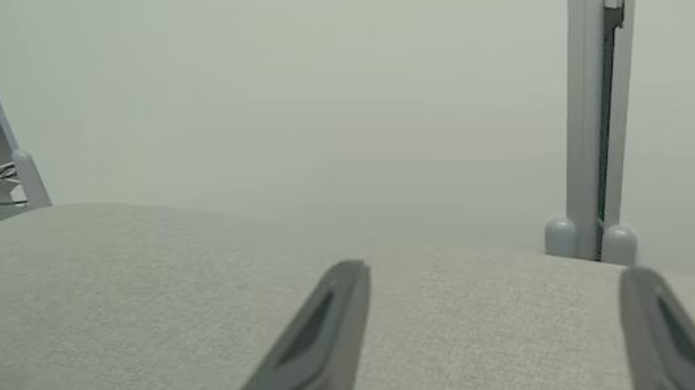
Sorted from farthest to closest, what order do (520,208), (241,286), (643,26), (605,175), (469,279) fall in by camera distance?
1. (520,208)
2. (605,175)
3. (643,26)
4. (241,286)
5. (469,279)

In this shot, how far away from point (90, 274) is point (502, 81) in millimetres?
434

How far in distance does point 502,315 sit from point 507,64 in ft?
1.25

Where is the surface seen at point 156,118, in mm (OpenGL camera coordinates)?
(-269, 110, -1016)

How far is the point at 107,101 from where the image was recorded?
105.7cm

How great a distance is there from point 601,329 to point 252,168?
0.68 meters

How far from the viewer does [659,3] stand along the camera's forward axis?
56.2 centimetres

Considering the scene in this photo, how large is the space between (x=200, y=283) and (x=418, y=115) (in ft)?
1.25

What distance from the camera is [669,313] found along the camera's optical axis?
84 mm

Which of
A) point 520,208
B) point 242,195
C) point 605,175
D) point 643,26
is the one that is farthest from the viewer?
point 242,195

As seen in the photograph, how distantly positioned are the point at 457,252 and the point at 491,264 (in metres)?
0.03

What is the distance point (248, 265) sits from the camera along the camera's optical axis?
484 mm

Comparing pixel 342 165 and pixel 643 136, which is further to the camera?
pixel 342 165

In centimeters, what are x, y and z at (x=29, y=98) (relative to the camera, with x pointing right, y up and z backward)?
(-49.6, 15.1, -116.0)

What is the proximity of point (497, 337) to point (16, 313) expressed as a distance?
0.32 m

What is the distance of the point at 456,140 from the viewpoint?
750mm

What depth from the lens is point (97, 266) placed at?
522 millimetres

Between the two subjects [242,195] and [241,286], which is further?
[242,195]

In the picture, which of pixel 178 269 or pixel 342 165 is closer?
pixel 178 269

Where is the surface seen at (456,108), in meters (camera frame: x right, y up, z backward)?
(0.125, 0.101, -0.732)

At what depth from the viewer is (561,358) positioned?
0.32 m

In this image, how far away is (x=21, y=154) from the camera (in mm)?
1224

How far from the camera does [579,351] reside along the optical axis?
0.32m
